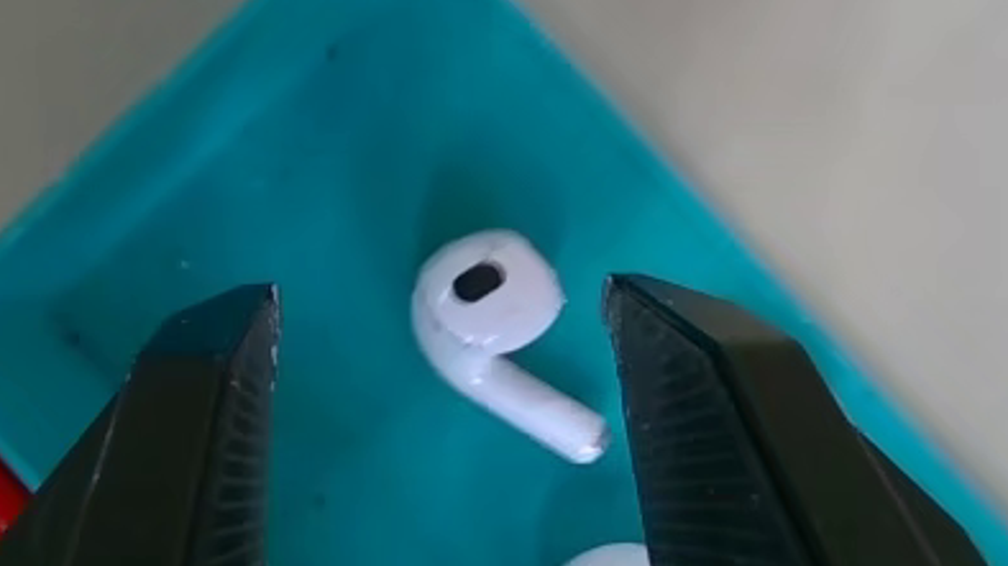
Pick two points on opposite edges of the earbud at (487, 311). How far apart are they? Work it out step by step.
Actual size ~ 2.6 cm
Edge pixels: (463, 238), (528, 433)
Size in pixels = sqrt((528 - 463)**2 + (433 - 238)**2) = 206 px
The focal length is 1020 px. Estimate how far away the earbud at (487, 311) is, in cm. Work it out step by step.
Depth = focal length * actual size / size in pixels = 1020 * 2.6 / 206 = 12.9 cm
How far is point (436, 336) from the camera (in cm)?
12.9
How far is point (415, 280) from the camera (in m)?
0.133
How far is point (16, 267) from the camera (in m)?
0.116
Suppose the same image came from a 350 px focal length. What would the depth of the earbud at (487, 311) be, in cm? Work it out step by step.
Depth = focal length * actual size / size in pixels = 350 * 2.6 / 206 = 4.4 cm
